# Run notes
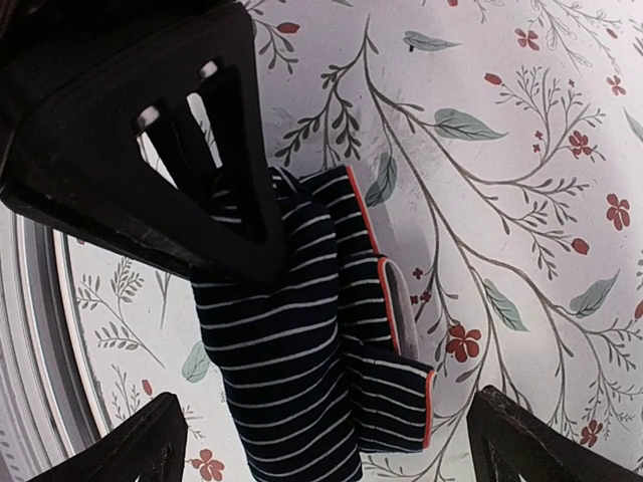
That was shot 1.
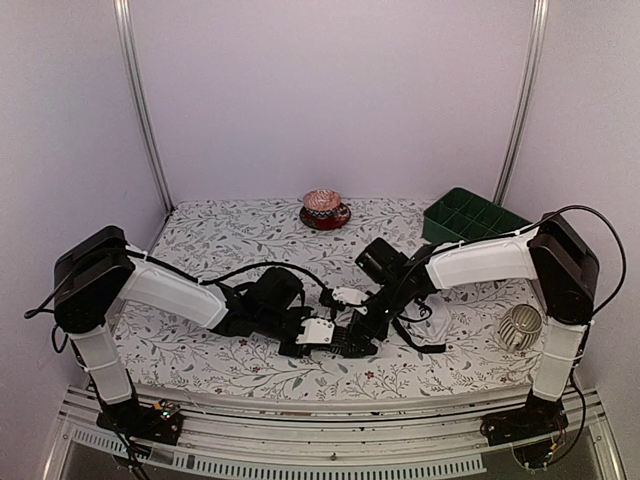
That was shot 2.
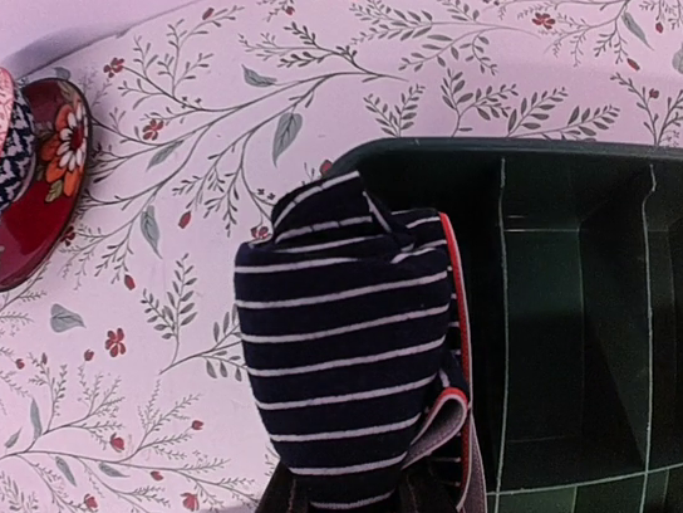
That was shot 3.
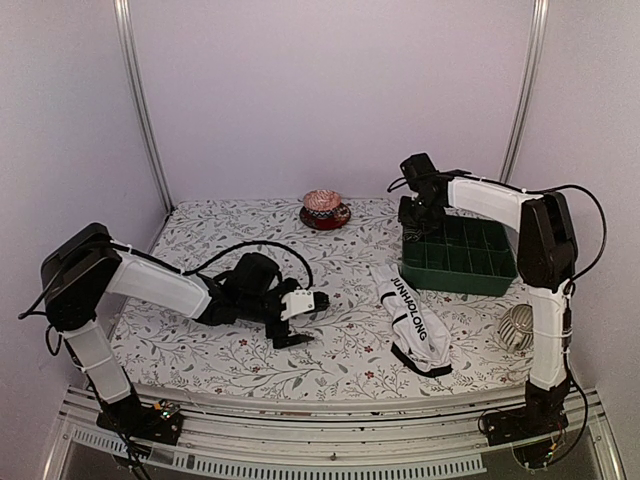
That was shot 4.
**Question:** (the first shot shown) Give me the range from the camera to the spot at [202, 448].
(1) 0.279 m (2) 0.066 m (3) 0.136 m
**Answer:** 3

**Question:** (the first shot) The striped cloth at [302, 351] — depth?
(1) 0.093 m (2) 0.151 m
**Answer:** 1

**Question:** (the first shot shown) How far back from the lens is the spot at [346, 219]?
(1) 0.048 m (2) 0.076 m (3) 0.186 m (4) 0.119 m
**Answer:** 4

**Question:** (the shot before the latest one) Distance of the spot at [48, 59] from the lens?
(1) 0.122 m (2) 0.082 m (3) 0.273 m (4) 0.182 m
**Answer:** 3

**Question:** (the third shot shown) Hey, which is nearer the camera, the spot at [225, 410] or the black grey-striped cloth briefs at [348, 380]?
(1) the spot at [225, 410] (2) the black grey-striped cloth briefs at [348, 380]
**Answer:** 2

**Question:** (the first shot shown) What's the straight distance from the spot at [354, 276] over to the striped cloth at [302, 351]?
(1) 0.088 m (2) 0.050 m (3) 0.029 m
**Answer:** 3

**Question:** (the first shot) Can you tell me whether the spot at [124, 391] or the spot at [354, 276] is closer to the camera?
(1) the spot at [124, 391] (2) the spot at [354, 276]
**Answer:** 2

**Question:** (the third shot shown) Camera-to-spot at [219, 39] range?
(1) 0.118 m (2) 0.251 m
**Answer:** 2

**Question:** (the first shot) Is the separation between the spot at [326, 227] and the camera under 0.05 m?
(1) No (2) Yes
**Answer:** 1

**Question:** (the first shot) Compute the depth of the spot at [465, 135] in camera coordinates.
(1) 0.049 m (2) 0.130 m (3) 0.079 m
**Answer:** 2

